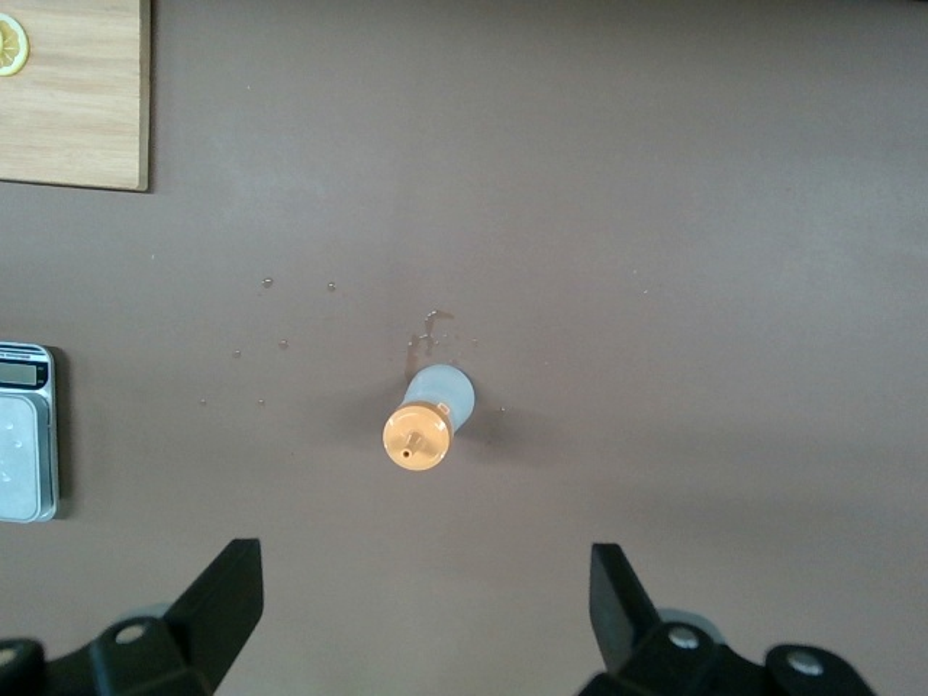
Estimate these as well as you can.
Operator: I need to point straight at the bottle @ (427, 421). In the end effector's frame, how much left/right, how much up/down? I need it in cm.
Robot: left: 1.9, down: 2.7
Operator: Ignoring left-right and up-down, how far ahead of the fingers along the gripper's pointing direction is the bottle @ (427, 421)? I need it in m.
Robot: 0.275
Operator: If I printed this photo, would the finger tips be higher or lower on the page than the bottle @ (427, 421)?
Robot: lower
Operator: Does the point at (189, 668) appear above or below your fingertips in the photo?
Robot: below
